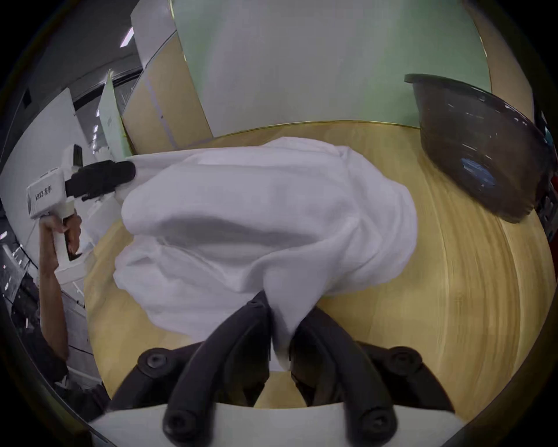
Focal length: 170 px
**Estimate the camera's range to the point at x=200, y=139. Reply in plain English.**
Along the camera's viewing axis, the point at x=200, y=139 is 30 in out.

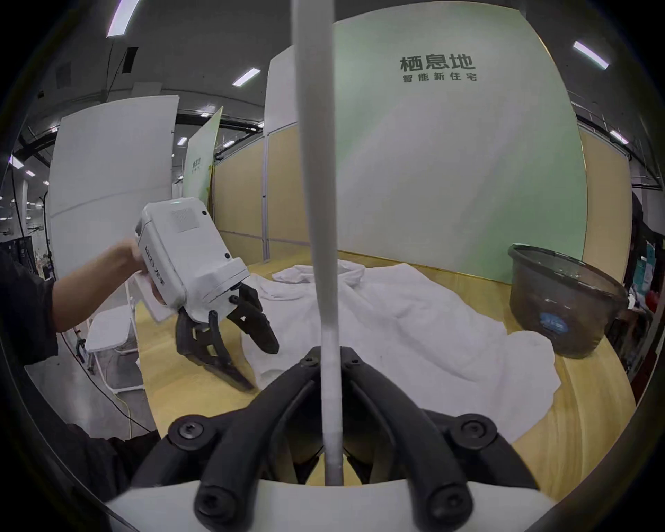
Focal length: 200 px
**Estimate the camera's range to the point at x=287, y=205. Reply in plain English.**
Along the camera's viewing axis, the point at x=287, y=205 is 40 in out.

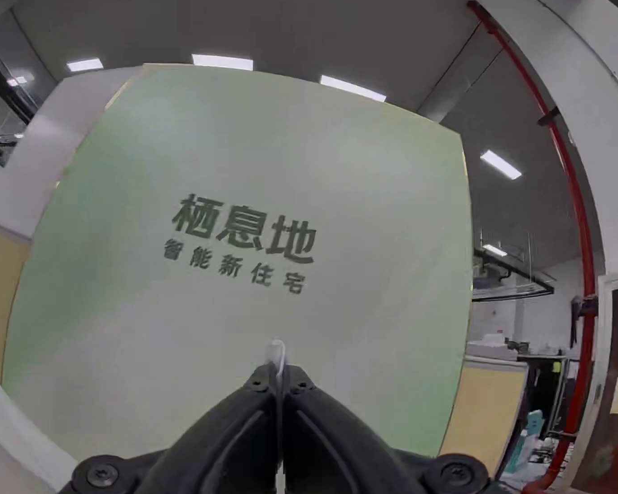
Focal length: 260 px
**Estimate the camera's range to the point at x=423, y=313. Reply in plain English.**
Along the camera's viewing axis, the point at x=423, y=313 is 21 in out.

